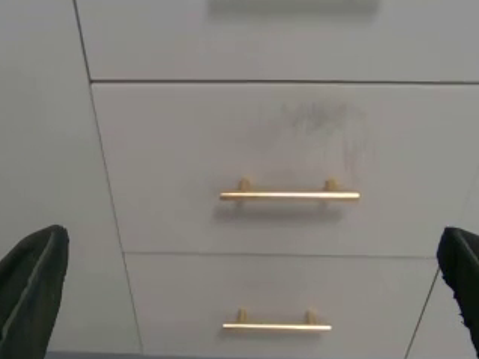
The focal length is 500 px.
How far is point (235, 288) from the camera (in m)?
0.666
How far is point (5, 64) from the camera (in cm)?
47.5
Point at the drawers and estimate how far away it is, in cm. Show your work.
Pixel: (298, 160)
Opposite edges: (110, 168), (470, 171)
Size in the image = sqrt((470 - 110)^2 + (171 - 168)^2) = 360 px
True size ≈ 39.3 cm
Depth = focal length * true size / size in the image = 500 * 39.3 / 360 = 54.6 cm
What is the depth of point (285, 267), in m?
0.637
